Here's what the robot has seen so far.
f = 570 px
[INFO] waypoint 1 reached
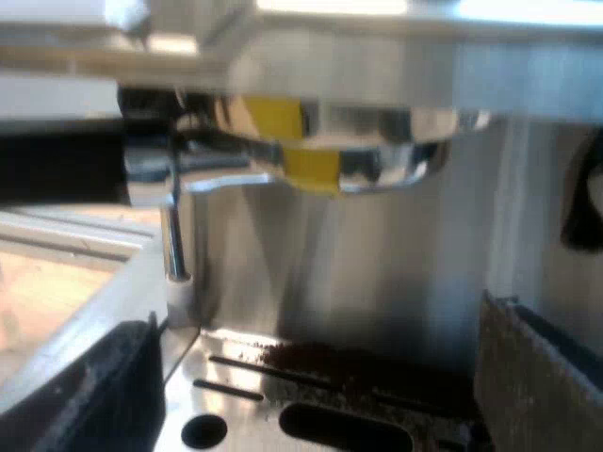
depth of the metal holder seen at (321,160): 14.3 centimeters.
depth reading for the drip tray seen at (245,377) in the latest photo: 26.8 centimeters.
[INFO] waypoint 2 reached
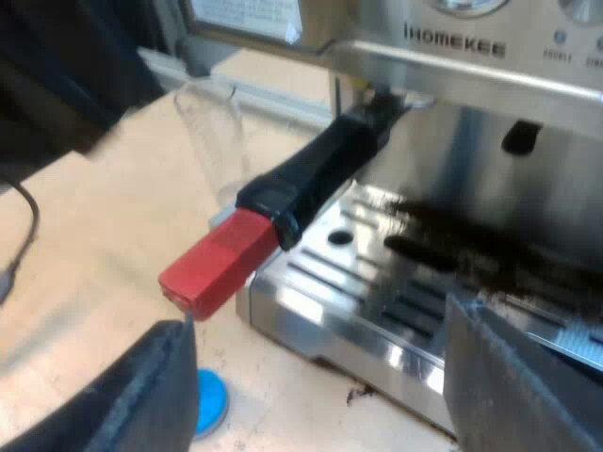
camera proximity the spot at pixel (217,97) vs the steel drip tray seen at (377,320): The steel drip tray seen at (377,320).
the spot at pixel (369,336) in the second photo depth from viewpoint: 36.0 centimeters.
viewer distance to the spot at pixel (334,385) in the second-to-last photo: 26.3 centimeters.
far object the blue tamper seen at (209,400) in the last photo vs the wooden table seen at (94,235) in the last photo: The wooden table.
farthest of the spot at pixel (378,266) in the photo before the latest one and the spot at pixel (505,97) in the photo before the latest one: The spot at pixel (378,266) in the photo before the latest one.
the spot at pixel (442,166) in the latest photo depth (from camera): 39.0 centimeters.
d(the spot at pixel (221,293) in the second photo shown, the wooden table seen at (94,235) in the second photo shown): 35.1 centimeters.
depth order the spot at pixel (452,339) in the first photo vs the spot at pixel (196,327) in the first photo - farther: The spot at pixel (196,327) in the first photo.
